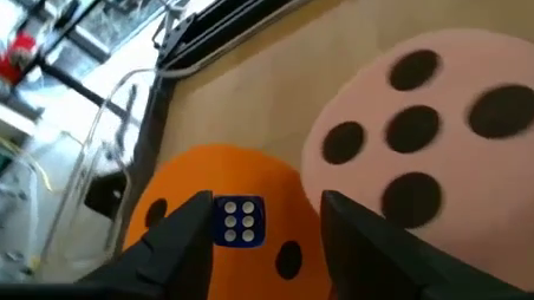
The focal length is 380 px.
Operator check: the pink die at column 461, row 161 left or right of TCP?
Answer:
Confirmed: right.
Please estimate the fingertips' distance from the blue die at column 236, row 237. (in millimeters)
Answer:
About 13mm straight-line.
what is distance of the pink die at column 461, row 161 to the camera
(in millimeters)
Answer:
106mm from the camera.
